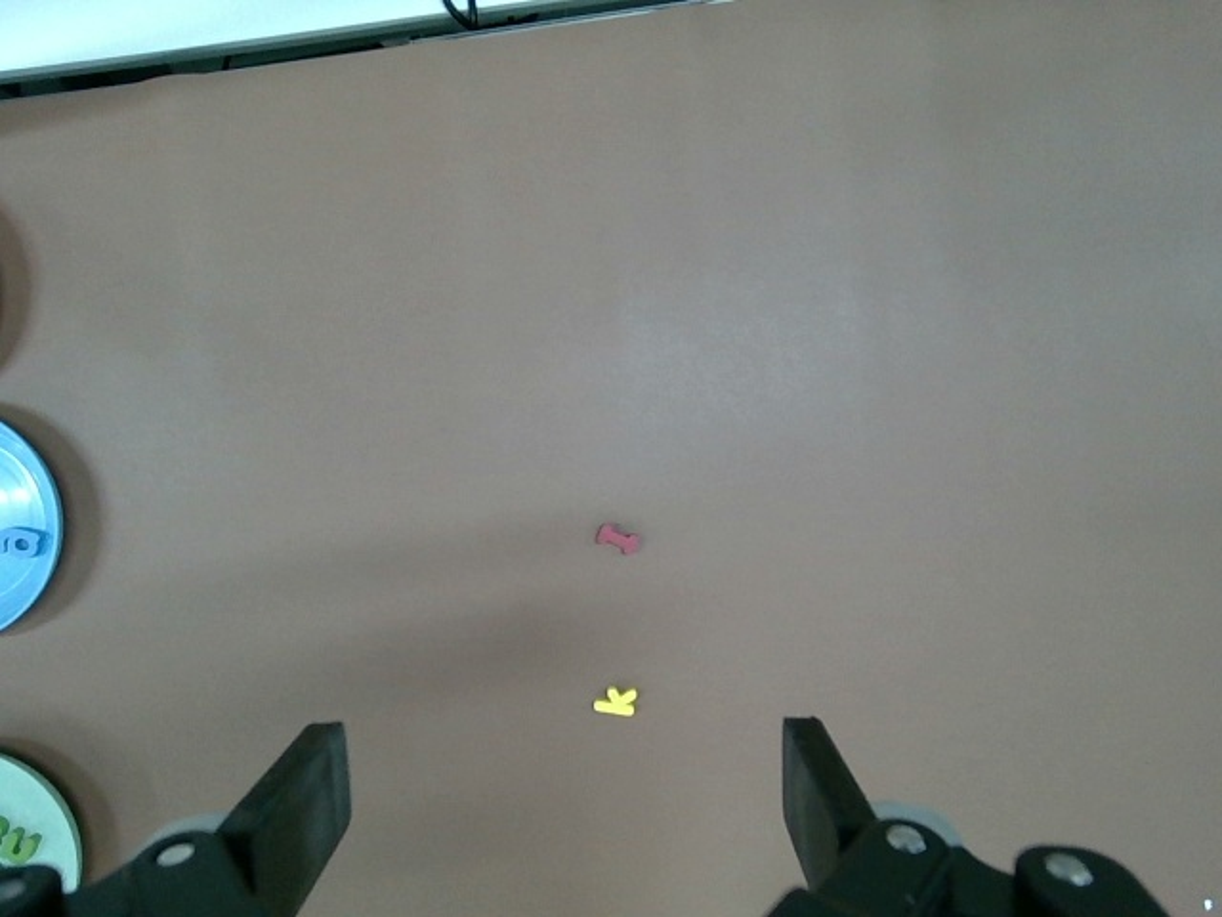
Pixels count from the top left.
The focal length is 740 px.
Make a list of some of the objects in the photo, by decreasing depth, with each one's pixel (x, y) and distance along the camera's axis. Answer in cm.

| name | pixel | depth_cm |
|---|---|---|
| yellow plastic piece | [615, 703] | 61.4 |
| blue round lid | [31, 528] | 60.0 |

